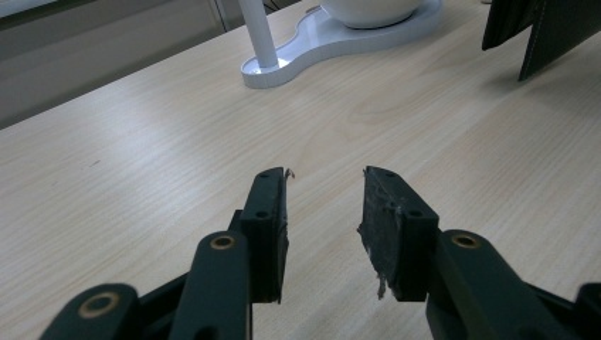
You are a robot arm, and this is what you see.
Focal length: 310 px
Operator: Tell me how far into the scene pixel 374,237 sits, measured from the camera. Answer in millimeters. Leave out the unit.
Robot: 93
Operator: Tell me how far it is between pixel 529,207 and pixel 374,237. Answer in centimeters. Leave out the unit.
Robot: 9.8
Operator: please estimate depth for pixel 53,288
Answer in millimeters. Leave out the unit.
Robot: 163
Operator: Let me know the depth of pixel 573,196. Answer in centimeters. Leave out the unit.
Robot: 14.2
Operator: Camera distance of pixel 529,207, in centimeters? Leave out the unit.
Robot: 14.2
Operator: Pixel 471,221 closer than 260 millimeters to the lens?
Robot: yes
